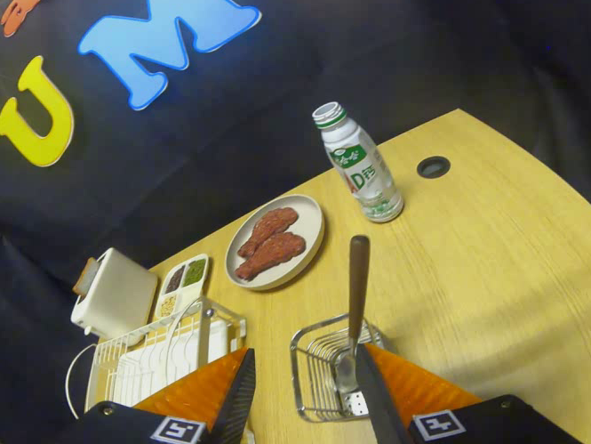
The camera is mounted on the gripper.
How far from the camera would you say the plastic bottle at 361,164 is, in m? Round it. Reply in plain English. Approximately 0.33 metres.
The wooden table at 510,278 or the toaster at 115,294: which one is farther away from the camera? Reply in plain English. The toaster, by depth.
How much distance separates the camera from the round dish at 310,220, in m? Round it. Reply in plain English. I'd say 0.49 metres.
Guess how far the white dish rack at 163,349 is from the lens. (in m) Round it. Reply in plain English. I'd estimate 0.45 metres.
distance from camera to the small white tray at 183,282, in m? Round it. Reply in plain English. I'd say 0.58 metres.
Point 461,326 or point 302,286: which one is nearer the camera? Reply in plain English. It looks like point 461,326 is nearer.
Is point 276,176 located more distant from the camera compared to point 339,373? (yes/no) yes
